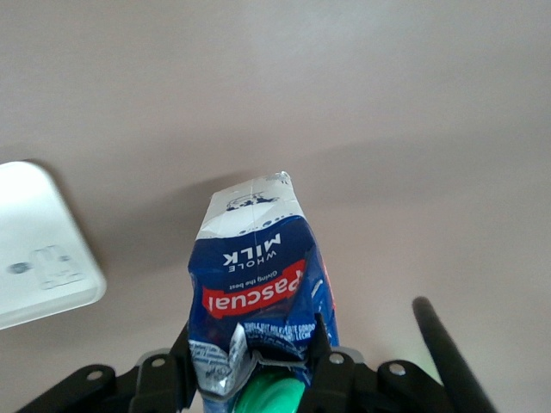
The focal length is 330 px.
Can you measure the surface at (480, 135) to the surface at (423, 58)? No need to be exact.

approx. 14 cm

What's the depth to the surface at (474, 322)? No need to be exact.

approx. 60 cm

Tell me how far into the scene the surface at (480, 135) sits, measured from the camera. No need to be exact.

approx. 47 cm

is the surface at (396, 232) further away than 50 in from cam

no

